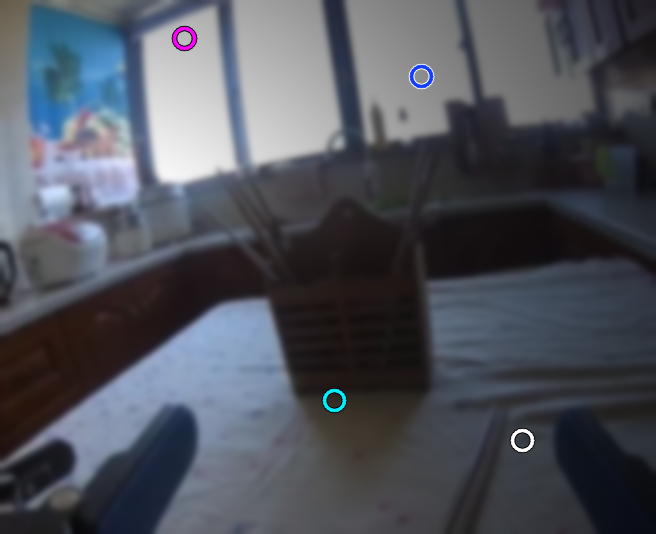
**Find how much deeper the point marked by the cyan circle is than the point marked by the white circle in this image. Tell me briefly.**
Roughly 12.9 centimetres.

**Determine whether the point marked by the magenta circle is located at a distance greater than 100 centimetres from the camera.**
yes

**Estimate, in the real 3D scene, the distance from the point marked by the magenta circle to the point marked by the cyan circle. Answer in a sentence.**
They're about 263.6 centimetres apart.

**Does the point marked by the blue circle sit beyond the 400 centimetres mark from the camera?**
no

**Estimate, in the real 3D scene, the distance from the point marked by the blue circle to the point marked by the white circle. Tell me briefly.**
~210.3 centimetres

